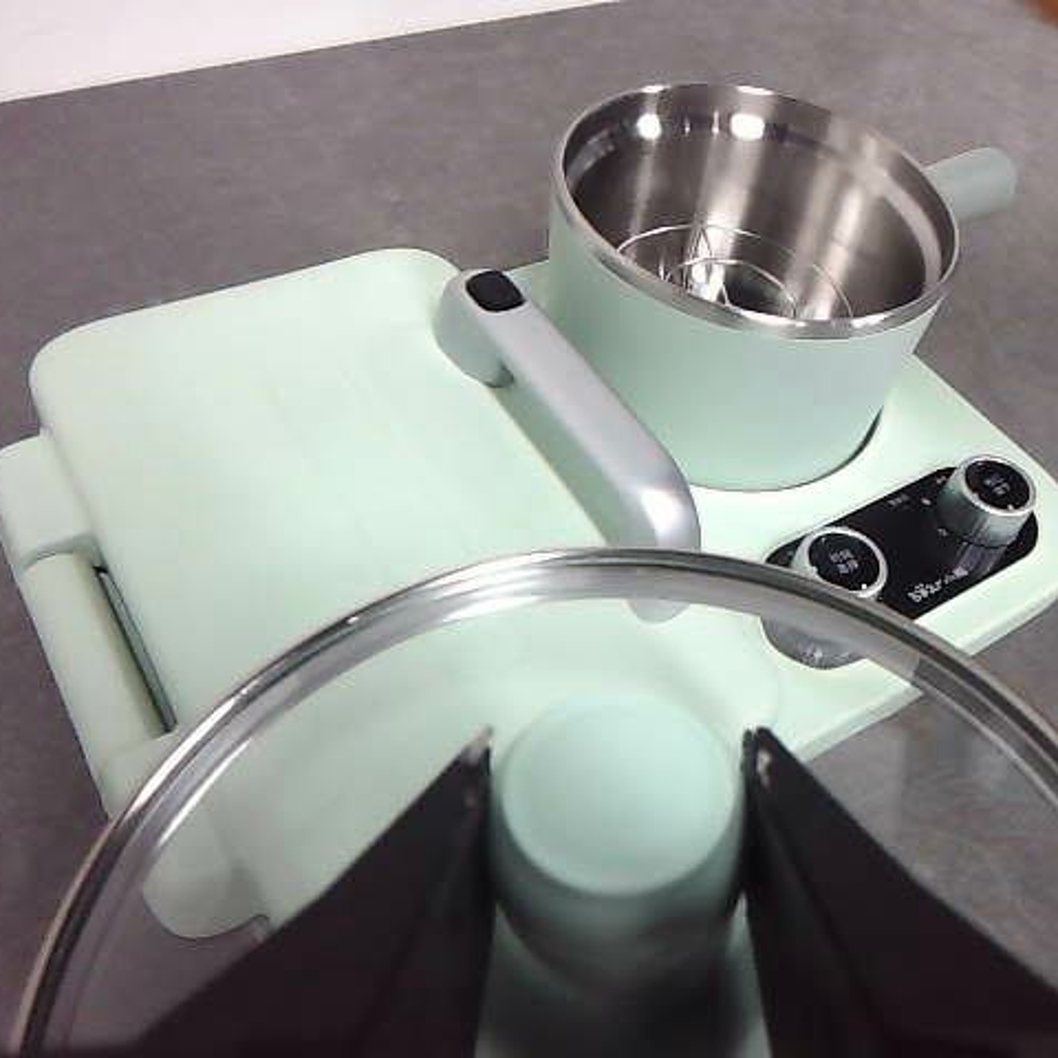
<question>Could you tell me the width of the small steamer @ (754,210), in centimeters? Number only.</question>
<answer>14.2</answer>
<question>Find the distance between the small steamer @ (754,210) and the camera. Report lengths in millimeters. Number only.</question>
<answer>448</answer>
